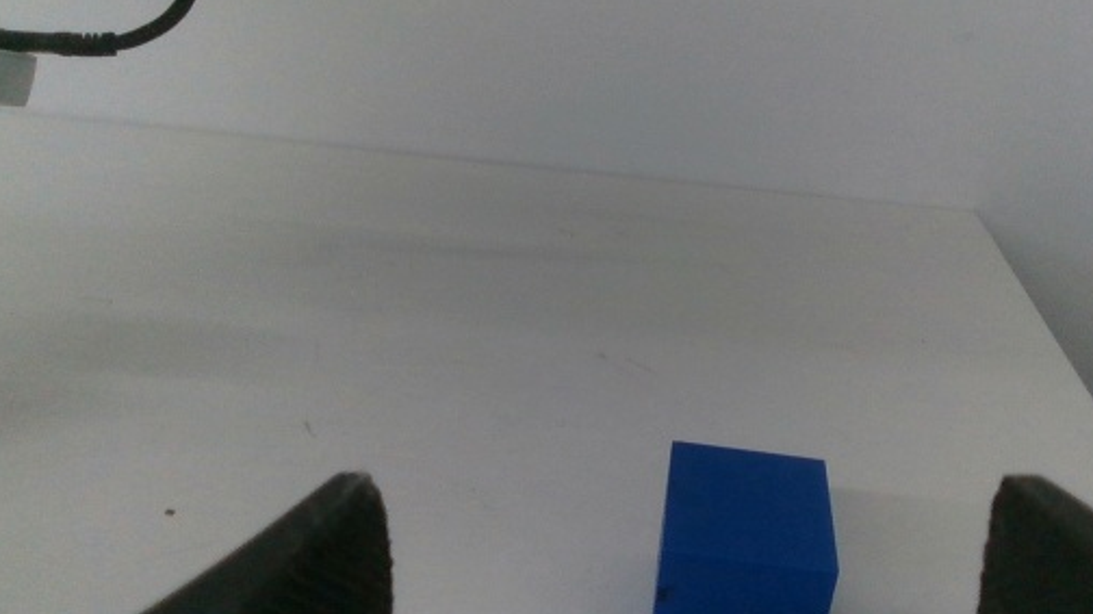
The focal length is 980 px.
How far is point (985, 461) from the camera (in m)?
0.396
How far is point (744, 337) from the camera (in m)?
0.473
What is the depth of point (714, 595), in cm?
26.8
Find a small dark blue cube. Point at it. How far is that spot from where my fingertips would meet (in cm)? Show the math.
Where the fingertips would meet: at (685, 547), depth ≈ 11.9 cm
Small dark blue cube: at (749, 552), depth ≈ 26.5 cm
Ahead = object depth - fingertip depth = 26.5 - 11.9 = 14.6 cm
Right of the fingertips ≈ 2.6 cm
Down from the fingertips ≈ 4.1 cm
Distance = √(ahead² + right² + down²) = √(14.6² + 2.6² + 4.1²) = 15.4 cm
